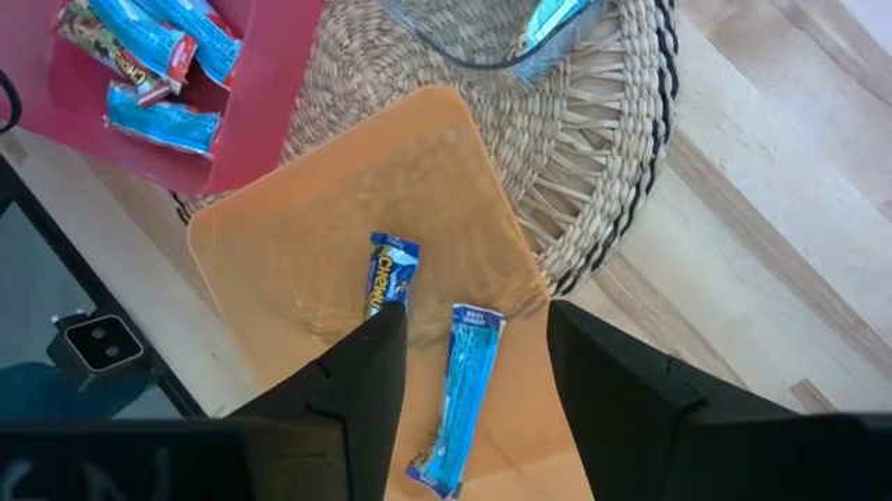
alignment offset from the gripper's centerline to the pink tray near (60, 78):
Left by 12.8 inches / up by 2.2 inches.
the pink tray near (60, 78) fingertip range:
17.4 inches.
